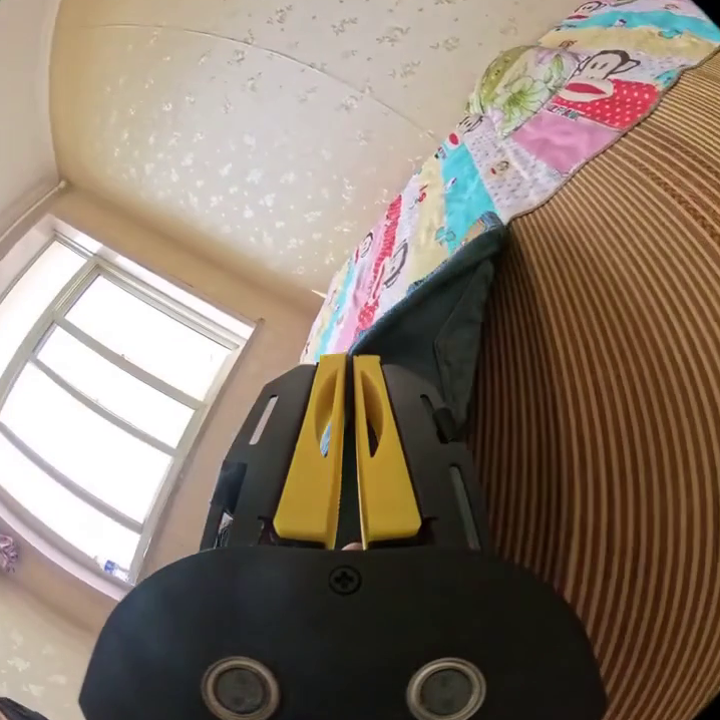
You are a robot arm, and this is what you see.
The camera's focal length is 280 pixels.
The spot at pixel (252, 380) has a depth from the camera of 1.597 m.
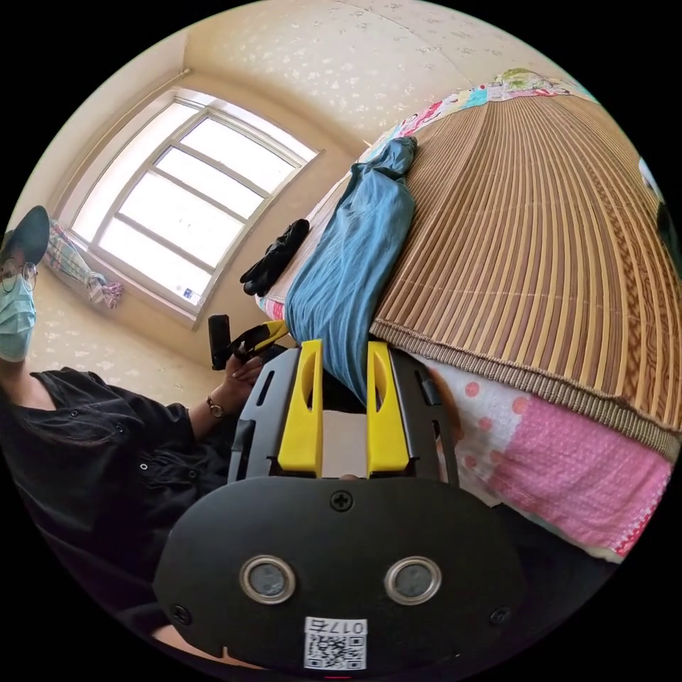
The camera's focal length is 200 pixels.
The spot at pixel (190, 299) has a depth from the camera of 1.335 m.
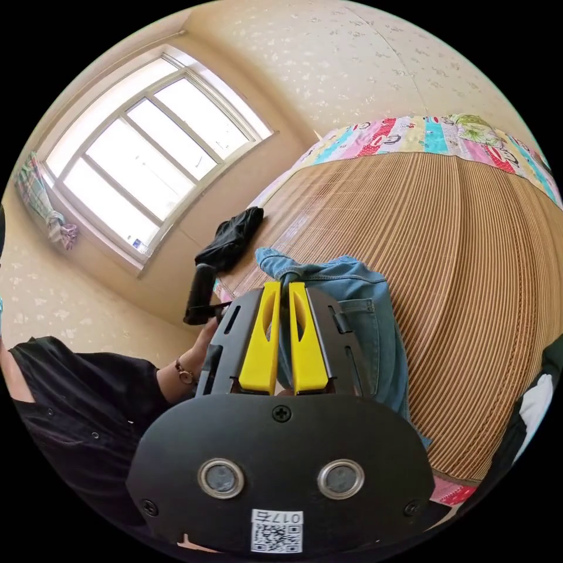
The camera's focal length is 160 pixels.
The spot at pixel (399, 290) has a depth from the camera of 0.252 m.
